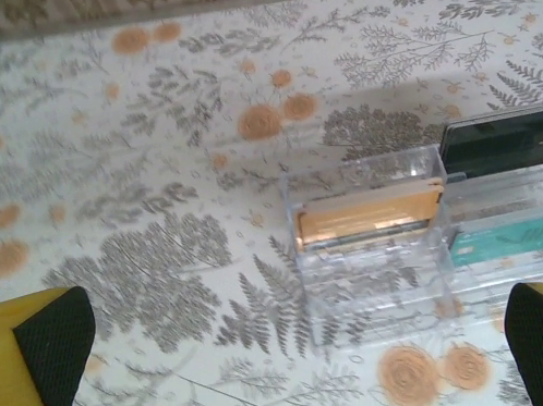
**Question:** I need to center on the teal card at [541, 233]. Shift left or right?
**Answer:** right

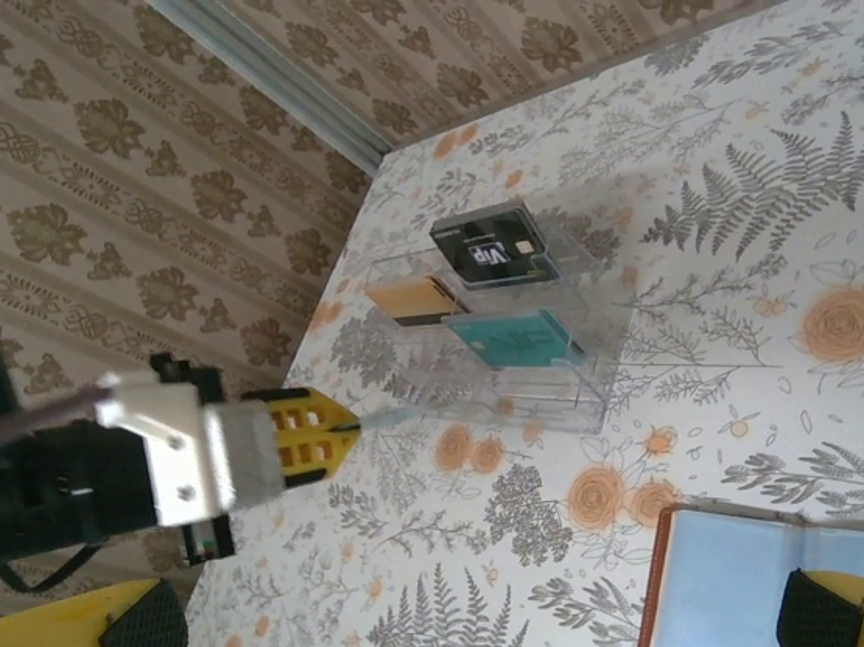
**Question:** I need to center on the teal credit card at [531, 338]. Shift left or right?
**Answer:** right

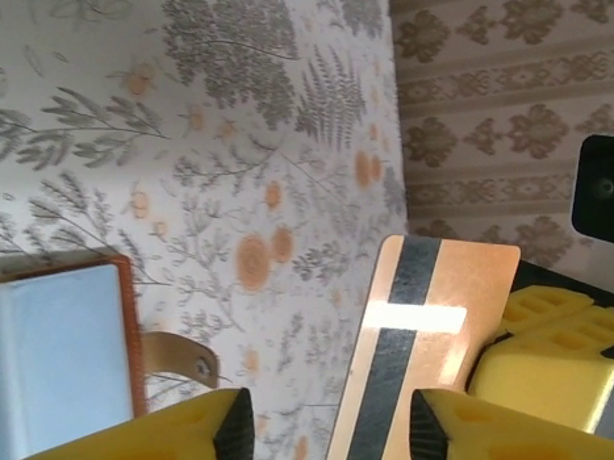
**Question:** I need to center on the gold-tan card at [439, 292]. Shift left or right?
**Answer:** right

